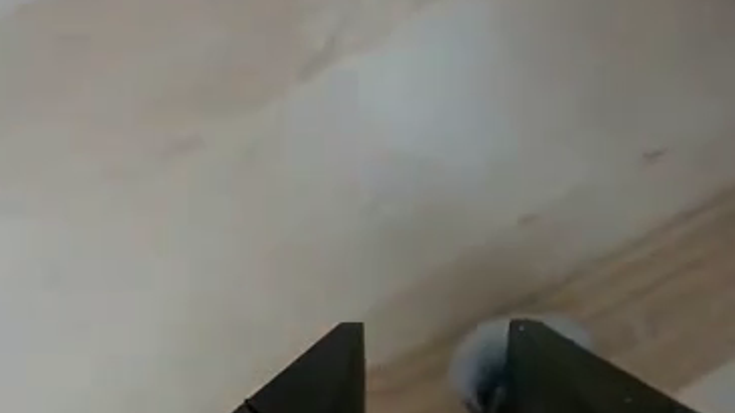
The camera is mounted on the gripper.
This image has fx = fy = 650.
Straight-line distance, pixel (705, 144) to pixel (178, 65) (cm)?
about 10.2 cm

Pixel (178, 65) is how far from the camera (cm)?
about 13.1 cm

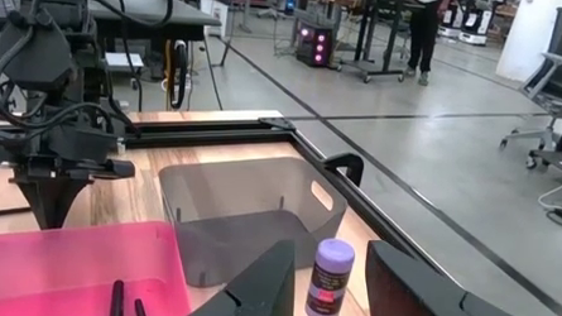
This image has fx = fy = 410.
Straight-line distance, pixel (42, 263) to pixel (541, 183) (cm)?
about 337.1 cm

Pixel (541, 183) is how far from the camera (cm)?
about 297.2 cm

